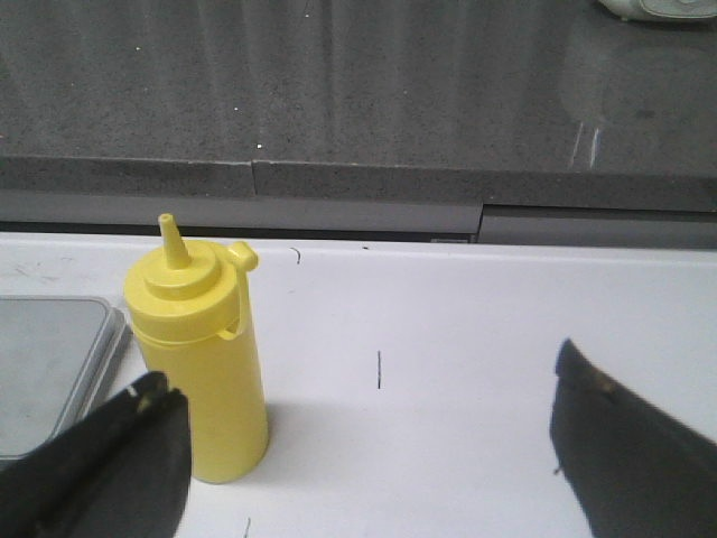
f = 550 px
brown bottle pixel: No brown bottle in view
